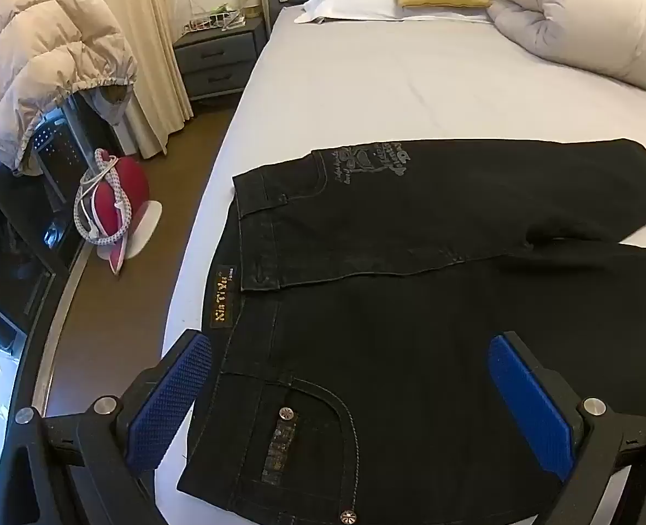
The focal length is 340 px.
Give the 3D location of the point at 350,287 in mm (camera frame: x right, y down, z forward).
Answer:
(25, 23, 310)

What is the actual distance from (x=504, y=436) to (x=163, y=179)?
1.79 meters

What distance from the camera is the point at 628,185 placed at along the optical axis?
0.36 metres

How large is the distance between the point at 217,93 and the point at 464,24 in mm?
1356

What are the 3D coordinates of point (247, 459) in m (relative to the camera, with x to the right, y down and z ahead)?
(-0.060, 0.150, 0.221)

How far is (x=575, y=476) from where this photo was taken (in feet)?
0.15

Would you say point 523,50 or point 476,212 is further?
point 523,50

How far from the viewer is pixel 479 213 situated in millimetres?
353

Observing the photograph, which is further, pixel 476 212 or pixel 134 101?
pixel 134 101

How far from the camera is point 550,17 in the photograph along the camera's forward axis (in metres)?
0.57

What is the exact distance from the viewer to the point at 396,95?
565 millimetres

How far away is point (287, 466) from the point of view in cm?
21.7

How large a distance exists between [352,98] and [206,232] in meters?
0.38

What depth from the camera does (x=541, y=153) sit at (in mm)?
419

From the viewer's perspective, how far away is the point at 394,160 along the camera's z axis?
16.73 inches

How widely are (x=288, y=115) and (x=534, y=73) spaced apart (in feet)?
2.16

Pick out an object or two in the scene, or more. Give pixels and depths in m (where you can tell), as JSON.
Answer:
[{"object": "white pillow", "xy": [349, 3], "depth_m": 1.027}, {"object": "rolled white duvet", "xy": [579, 11], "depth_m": 0.493}, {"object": "beige puffer jacket", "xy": [43, 49]}, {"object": "red iron", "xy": [114, 202], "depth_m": 1.156}, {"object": "nightstand", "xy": [218, 54], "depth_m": 1.455}]

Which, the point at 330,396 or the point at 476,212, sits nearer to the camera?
the point at 330,396
